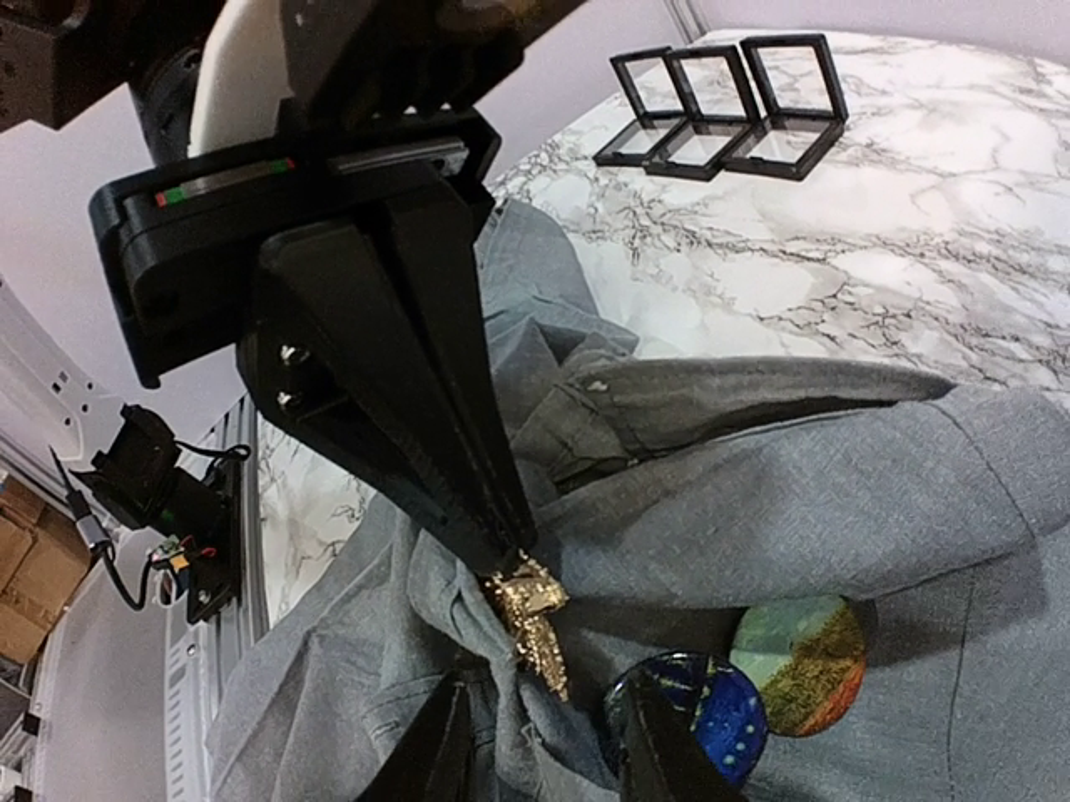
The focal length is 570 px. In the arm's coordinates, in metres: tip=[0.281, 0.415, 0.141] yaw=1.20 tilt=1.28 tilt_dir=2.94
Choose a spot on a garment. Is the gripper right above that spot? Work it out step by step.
Garment: pixel (699, 492)
Where the gripper would land: (716, 758)
Gap right in the picture ≈ 0.031 m (measured parallel to the ground, though from here the point appears left of the landing spot)
Gap up in the picture ≈ 0.046 m
Picture right, in the arm's axes = (cos(yaw), sin(yaw)) = (cos(1.20), sin(1.20)) = (0.362, 0.932)
Picture up, in the arm's axes = (-sin(yaw), cos(yaw)) = (-0.932, 0.362)
Move = gap right * picture right + gap up * picture up = 0.031 * (0.362, 0.932) + 0.046 * (-0.932, 0.362) = (-0.032, 0.046) m
New position = tip + move = (0.281, 0.415) + (-0.032, 0.046) = (0.249, 0.461) m
Distance to move = sqrt((-0.032)^2 + 0.046^2) = 0.056 m
Lined up (within 0.02 m)? 0.056 >= 0.02, so no
